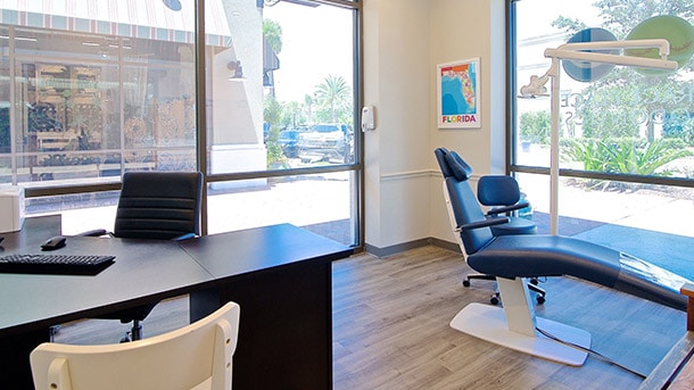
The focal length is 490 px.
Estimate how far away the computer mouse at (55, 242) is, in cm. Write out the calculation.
Edges: (40, 246), (67, 240)
Real size ≈ 11.9 cm
Size in the image = √((67 − 40)² + (246 − 240)²) = 28 px
Distance = focal length × real size ÷ size in the image = 490 × 11.9 ÷ 28 = 208.2 cm
